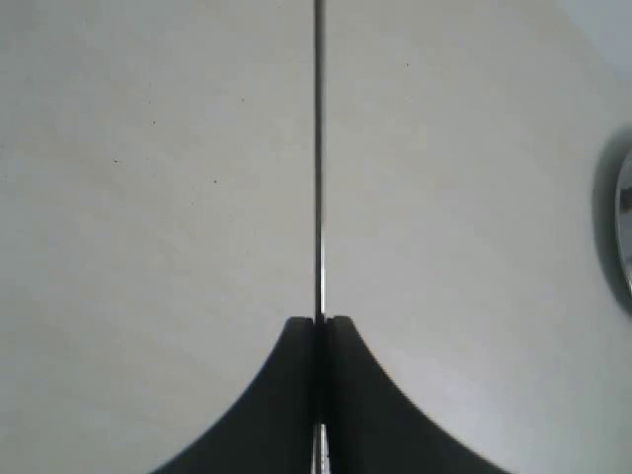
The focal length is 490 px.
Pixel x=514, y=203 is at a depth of 391 mm.
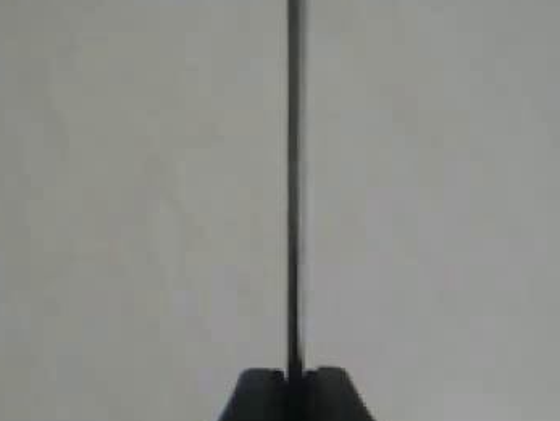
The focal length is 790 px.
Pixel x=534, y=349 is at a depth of 265 mm.
